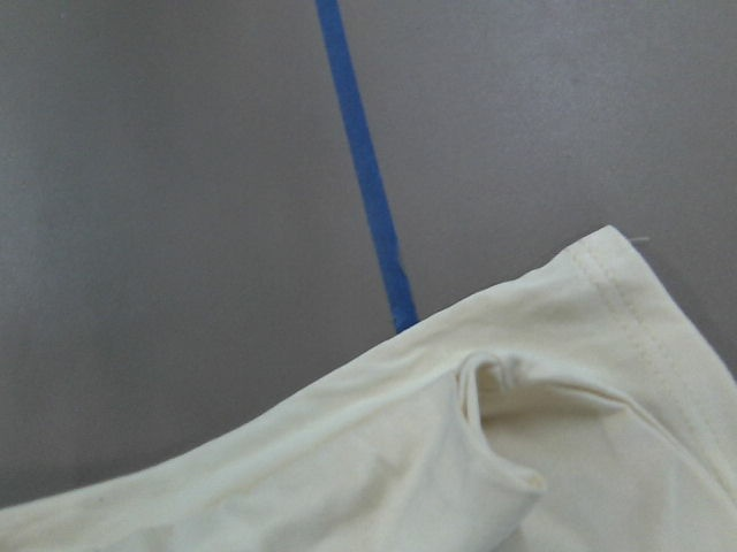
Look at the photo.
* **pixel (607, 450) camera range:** 7.0 inches.
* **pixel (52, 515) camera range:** 8.4 inches.
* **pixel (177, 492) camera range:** 8.1 inches.
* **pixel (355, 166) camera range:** 9.0 inches.
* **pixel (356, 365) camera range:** 8.3 inches.
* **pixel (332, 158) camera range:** 9.1 inches.
